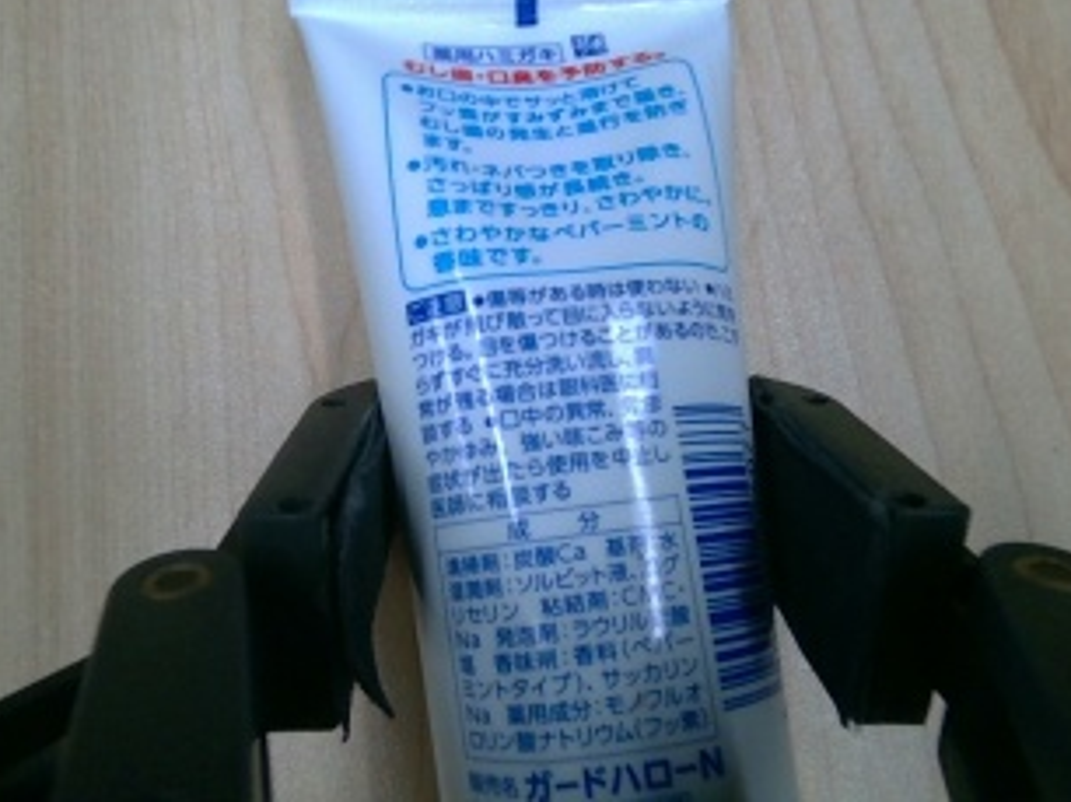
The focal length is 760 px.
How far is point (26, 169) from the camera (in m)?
0.112
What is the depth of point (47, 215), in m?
0.111
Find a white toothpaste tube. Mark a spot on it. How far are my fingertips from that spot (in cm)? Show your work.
Where the fingertips would meet: pixel (566, 425), depth ≈ 11.2 cm
White toothpaste tube: pixel (526, 82), depth ≈ 8.3 cm
Forward = object depth − fingertip depth = 8.3 − 11.2 = -2.9 cm
Right of the fingertips ≈ -0.7 cm
Down from the fingertips ≈ -3.9 cm
Distance = √(forward² + right² + down²) = √((-2.9)² + (-0.7)² + (-3.9)²) = 4.9 cm
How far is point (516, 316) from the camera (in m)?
0.078
